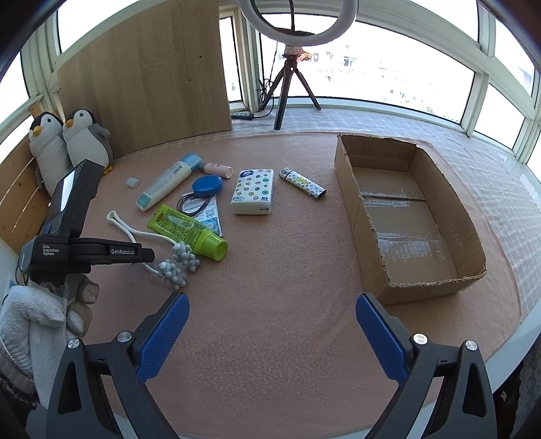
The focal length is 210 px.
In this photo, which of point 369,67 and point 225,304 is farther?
point 369,67

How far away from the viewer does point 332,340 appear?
0.627 feet

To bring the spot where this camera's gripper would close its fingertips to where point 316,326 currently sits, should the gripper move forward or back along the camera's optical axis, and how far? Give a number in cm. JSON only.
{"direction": "forward", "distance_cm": 7.3}

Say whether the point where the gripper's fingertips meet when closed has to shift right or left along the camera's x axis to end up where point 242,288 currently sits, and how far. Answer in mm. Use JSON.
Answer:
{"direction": "left", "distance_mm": 34}

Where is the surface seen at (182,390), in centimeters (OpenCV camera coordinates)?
(-9.5, 16.6, 16.2)

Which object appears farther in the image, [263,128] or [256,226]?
[263,128]

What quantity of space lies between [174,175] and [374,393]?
429 millimetres

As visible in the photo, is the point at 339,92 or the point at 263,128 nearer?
the point at 263,128

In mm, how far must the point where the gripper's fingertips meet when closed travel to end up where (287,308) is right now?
99

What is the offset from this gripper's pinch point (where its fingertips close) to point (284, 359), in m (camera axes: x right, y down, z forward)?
(0.012, 0.089, 0.054)

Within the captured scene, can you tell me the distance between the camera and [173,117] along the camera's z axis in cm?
42.7

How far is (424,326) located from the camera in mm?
183

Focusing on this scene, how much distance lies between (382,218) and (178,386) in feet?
1.119

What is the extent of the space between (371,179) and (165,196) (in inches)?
14.28

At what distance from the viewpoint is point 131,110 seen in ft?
1.277

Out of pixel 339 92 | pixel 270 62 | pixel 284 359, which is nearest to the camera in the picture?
pixel 284 359

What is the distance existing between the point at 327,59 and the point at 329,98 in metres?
0.138

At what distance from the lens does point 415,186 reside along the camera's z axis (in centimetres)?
30.9

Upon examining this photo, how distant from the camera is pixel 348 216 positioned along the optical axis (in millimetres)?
285

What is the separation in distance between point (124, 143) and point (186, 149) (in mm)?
235

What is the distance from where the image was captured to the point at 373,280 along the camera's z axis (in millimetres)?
191

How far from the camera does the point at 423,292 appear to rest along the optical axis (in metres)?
0.167

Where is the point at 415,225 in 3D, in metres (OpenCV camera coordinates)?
(0.219, -0.014, 0.263)

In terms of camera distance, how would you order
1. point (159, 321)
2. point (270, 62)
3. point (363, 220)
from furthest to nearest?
point (270, 62)
point (363, 220)
point (159, 321)

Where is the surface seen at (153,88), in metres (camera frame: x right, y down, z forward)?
(-0.294, -0.365, 0.363)

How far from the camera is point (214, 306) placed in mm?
222

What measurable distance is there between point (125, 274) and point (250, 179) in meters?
0.235
